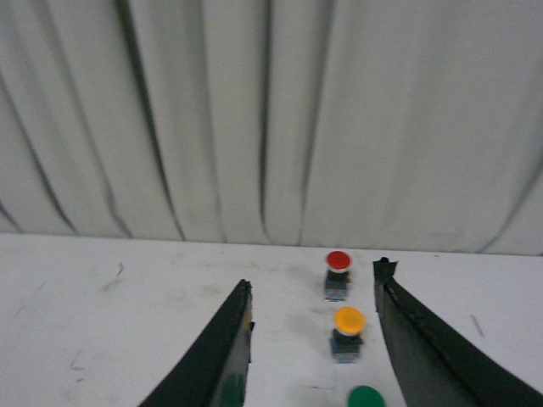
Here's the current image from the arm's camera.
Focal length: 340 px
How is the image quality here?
The picture is evenly lit but somewhat soft and low in detail.
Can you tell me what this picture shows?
Dark gripper fingers reach over a white, marked table toward a row of small objects with red, orange-yellow and green round tops, with a pale curtain behind.
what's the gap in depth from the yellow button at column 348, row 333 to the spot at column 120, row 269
by 19.7 cm
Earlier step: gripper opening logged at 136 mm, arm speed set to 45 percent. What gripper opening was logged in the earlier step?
136 mm
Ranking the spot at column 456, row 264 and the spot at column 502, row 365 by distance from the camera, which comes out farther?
The spot at column 456, row 264 is further away.
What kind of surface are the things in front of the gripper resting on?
A white, scuffed tabletop
